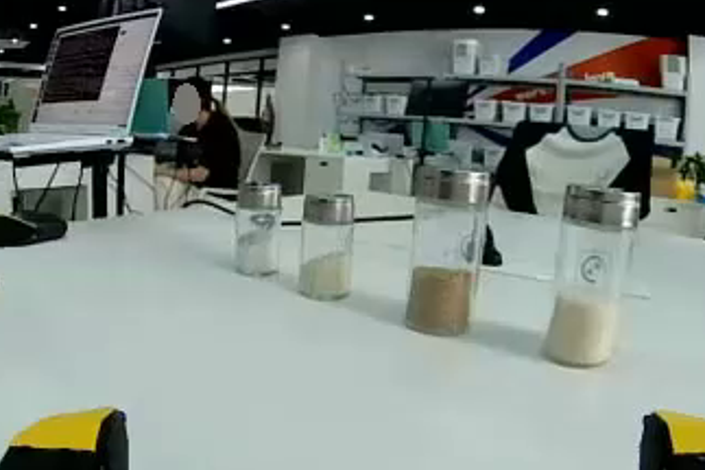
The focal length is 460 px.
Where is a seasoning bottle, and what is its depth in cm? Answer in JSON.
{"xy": [448, 221], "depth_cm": 32.2}
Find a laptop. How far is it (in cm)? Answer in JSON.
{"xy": [94, 68], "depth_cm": 72.7}
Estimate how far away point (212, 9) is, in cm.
182.0
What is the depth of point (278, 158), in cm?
415.1
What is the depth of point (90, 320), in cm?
28.1
